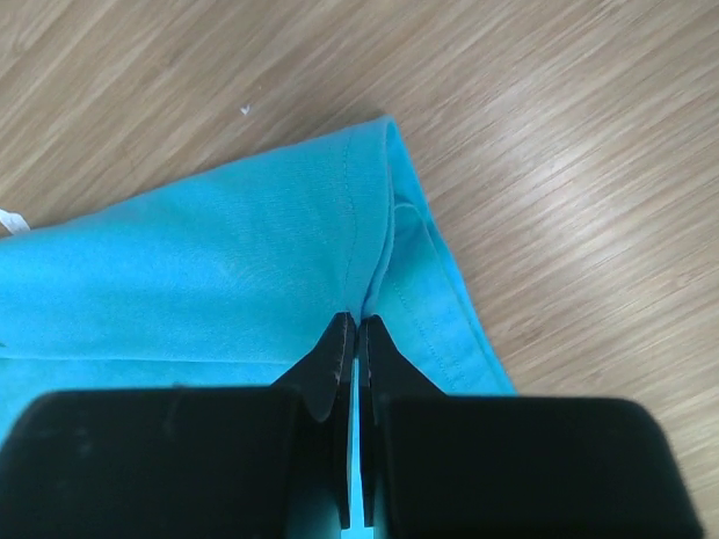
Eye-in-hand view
(1) Taking depth into account, what's the distance between the spot at pixel (237, 312) and the spot at pixel (652, 352)?
A) 67.7cm
B) 27.3cm
C) 43.0cm
D) 17.3cm
Solution: D)
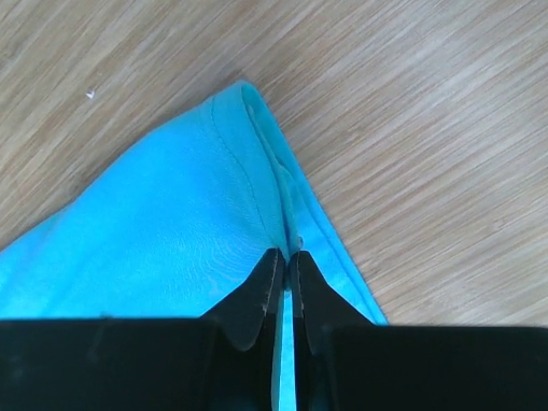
(2) Taking depth into account, what's the distance between the spot at pixel (318, 95) and the spot at pixel (173, 1)?
A) 2.0cm
B) 10.9cm
C) 3.5cm
D) 6.2cm
Solution: D)
